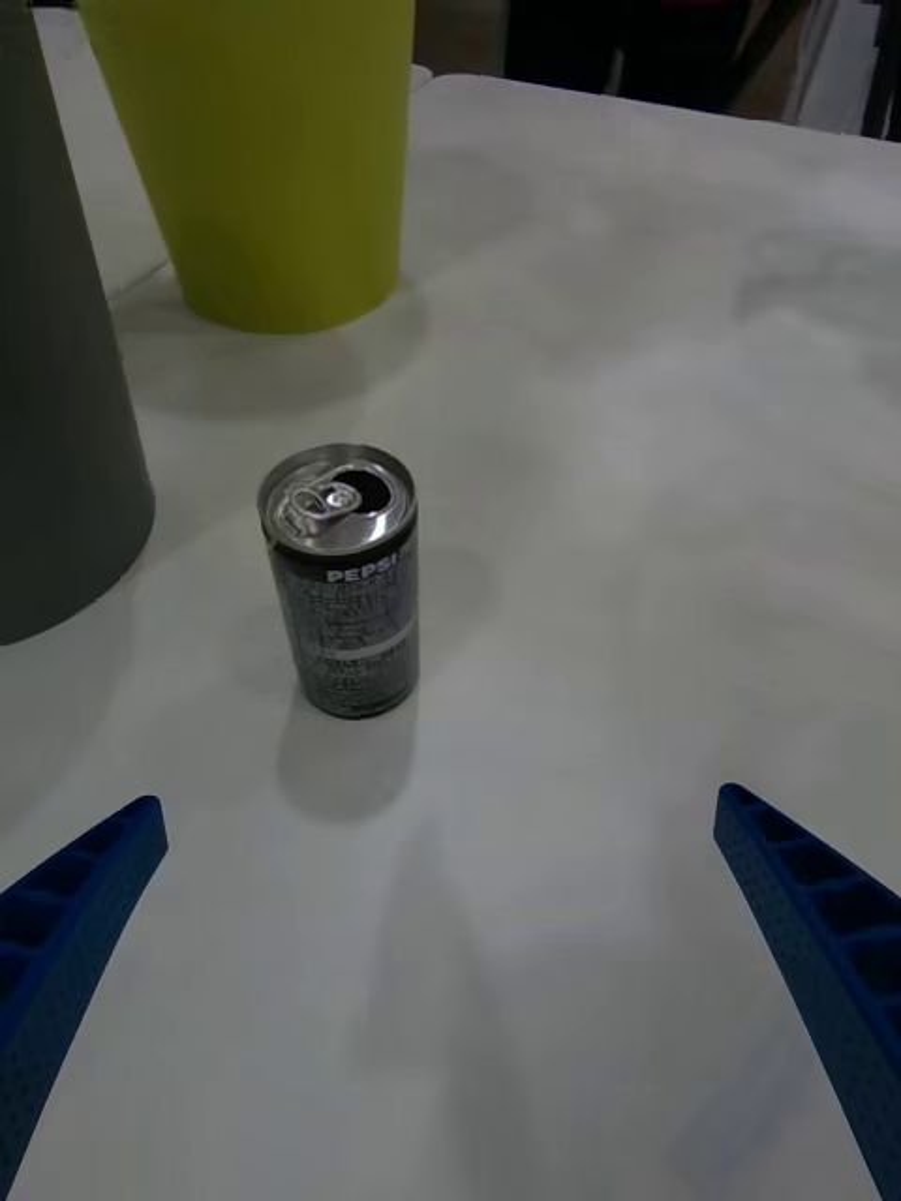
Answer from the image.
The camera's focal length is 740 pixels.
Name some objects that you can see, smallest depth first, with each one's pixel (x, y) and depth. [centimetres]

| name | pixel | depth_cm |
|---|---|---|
| dark gray cup | [77, 496] | 30.8 |
| yellow-green cup | [267, 137] | 39.1 |

